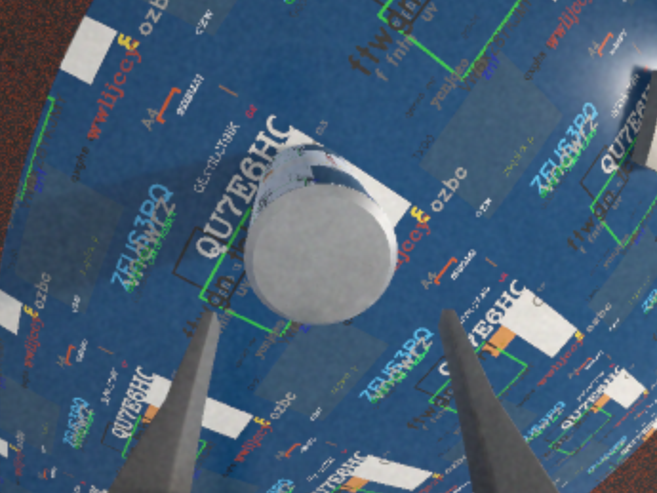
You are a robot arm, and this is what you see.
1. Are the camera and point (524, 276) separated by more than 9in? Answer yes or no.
Yes
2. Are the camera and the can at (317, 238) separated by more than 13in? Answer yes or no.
No
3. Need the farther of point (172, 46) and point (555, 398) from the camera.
Point (555, 398)
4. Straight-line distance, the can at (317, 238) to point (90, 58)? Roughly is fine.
8in
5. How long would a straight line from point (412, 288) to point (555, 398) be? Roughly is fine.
10in
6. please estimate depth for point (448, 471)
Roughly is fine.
17in
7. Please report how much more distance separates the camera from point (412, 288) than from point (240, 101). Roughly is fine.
3in
